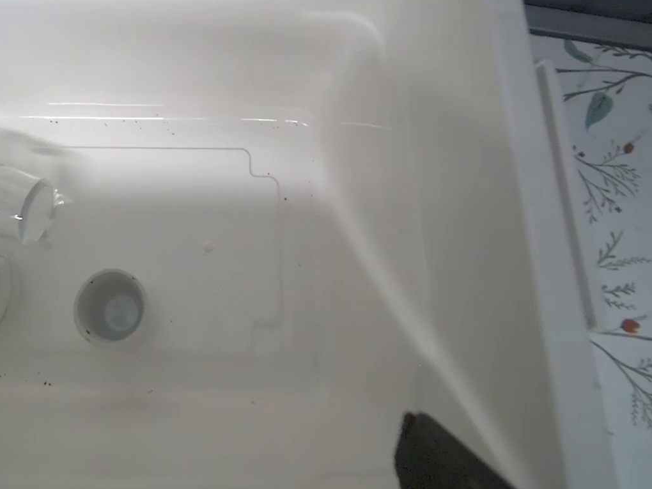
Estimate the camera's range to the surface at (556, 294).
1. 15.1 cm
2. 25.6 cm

1

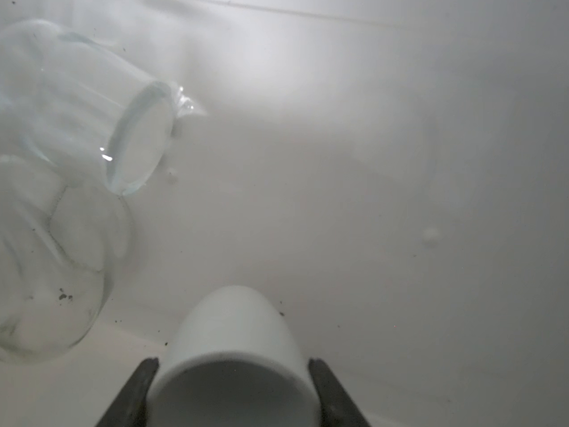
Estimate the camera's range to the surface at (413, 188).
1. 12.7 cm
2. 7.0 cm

1

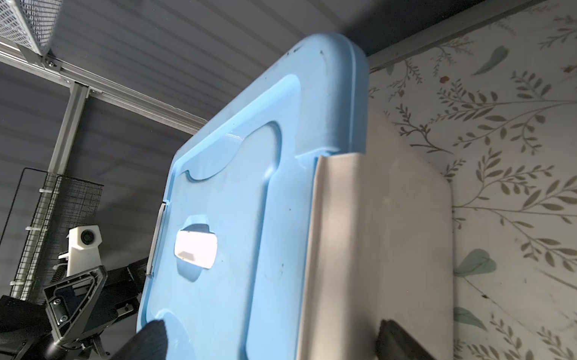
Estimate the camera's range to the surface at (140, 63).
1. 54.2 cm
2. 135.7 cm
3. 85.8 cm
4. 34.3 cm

1

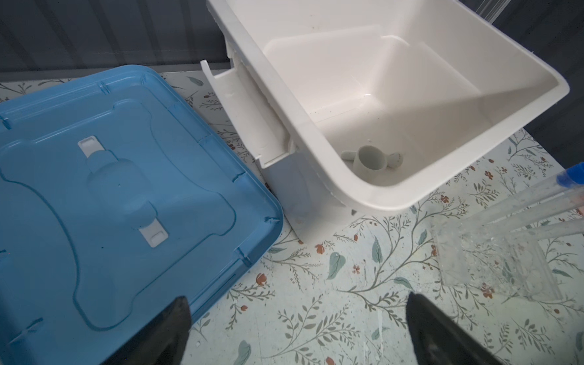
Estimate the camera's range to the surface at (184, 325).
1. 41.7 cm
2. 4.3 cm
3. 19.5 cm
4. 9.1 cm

4

